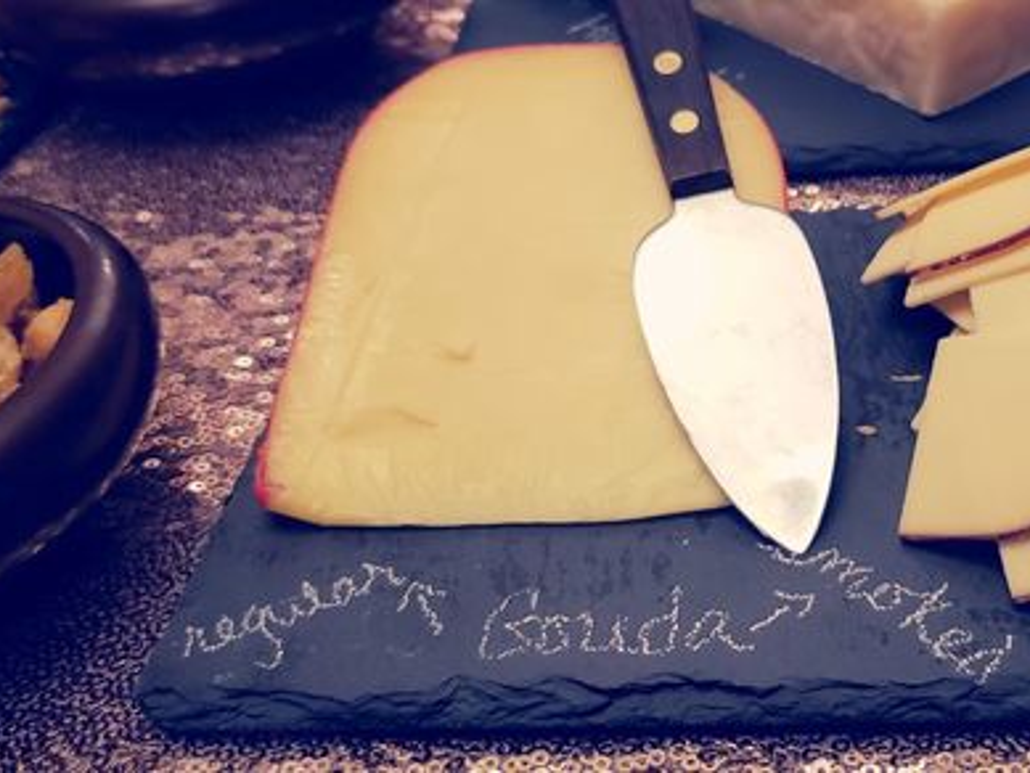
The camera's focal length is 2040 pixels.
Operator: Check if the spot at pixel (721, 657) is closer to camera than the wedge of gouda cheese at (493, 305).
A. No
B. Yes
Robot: B.
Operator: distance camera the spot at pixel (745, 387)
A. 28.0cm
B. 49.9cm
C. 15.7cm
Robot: B.
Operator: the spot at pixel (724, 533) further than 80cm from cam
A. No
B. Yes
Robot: A.
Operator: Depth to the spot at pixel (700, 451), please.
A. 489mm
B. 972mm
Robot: A.
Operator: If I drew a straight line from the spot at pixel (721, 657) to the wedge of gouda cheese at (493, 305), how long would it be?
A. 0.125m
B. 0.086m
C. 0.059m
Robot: A.
